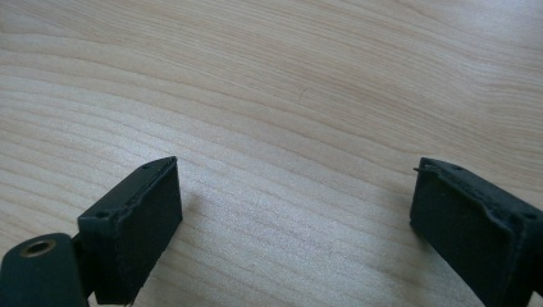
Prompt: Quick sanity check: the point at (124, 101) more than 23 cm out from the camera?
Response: No

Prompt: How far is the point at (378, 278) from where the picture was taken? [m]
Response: It's roughly 0.093 m from the lens.

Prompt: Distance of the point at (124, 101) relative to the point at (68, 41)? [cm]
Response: It's about 5.6 cm.

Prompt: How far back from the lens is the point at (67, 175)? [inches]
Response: 4.4 in, roughly.

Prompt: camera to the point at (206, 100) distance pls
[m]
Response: Around 0.128 m.

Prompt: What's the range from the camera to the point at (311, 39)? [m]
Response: It's about 0.146 m away.

